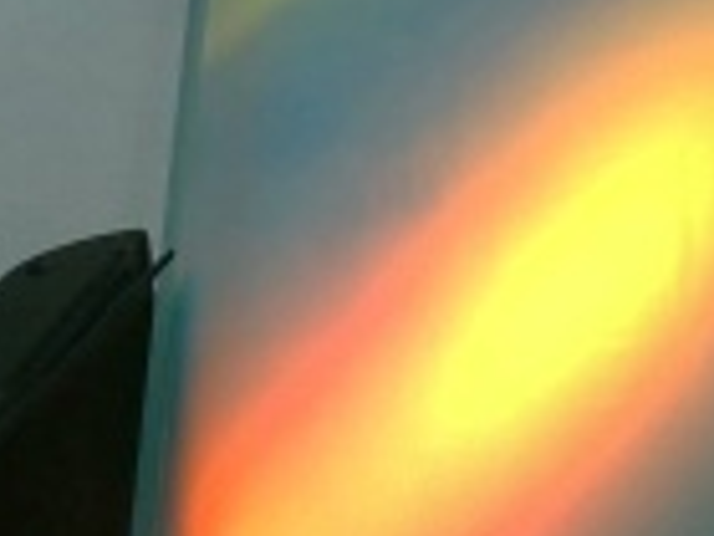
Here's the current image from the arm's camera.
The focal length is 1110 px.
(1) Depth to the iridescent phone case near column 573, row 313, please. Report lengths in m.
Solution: Approx. 0.086 m.
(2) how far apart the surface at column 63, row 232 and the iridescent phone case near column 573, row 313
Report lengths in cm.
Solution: Approx. 4.9 cm.
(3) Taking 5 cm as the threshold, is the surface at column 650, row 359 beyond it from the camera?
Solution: Yes.
